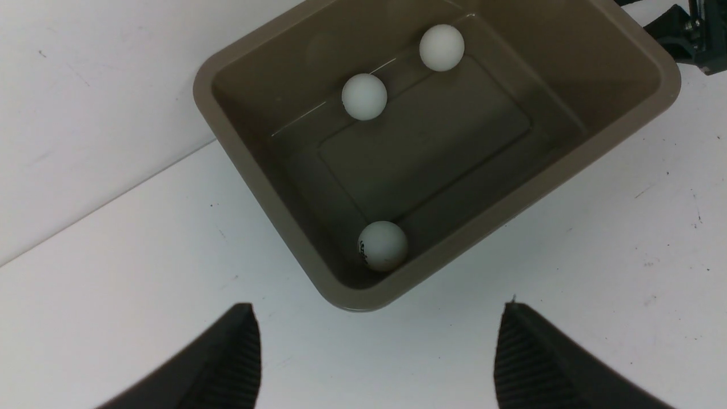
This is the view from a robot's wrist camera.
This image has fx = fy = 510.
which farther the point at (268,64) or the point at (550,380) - The point at (268,64)
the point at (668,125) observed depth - 45.8 cm
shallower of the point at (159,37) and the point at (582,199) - The point at (159,37)
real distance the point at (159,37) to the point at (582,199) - 35.2 cm
